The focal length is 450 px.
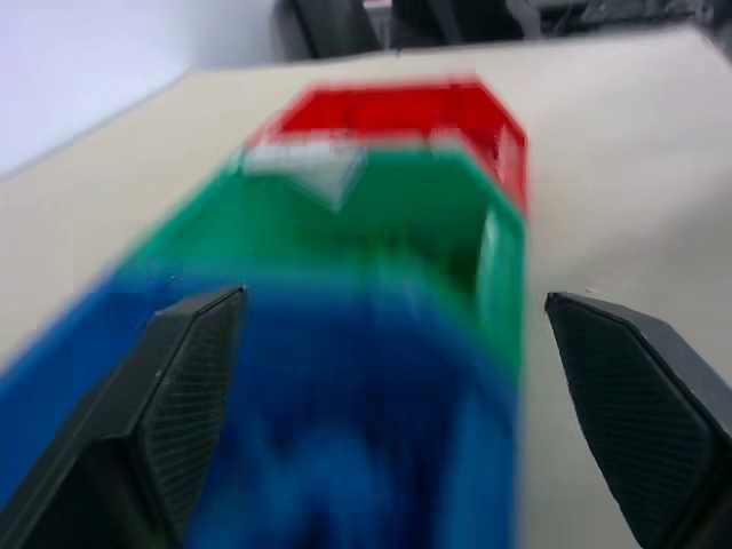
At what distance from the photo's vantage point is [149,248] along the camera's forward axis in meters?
0.194

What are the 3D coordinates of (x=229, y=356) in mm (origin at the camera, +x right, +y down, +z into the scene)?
(-27, 16, 90)

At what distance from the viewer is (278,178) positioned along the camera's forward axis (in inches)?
10.29

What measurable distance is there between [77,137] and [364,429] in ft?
2.169

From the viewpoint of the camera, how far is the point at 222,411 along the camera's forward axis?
86 mm

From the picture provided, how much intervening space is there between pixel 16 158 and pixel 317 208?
0.494 meters

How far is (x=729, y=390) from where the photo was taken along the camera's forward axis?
2.41 inches

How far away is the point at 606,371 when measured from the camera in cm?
7.8

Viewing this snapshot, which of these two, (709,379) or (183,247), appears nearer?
(709,379)

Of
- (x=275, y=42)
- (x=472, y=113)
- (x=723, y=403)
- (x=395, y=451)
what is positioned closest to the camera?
(x=723, y=403)

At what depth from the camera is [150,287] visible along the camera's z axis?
16.5 centimetres

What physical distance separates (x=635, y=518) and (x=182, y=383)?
0.239ft

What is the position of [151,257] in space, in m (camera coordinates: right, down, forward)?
(-0.092, -0.008, 0.194)

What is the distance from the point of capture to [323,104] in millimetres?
367

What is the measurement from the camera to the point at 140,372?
2.51 inches

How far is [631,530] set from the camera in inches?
2.76

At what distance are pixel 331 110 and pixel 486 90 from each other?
0.407 feet

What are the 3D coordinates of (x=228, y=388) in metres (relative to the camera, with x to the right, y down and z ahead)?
(-0.027, 0.022, 0.089)

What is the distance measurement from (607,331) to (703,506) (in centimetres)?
2.9

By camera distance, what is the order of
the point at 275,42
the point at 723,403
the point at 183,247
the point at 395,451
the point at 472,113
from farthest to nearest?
the point at 275,42
the point at 472,113
the point at 183,247
the point at 395,451
the point at 723,403

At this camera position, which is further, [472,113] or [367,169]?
[472,113]

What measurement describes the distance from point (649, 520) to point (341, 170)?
216mm
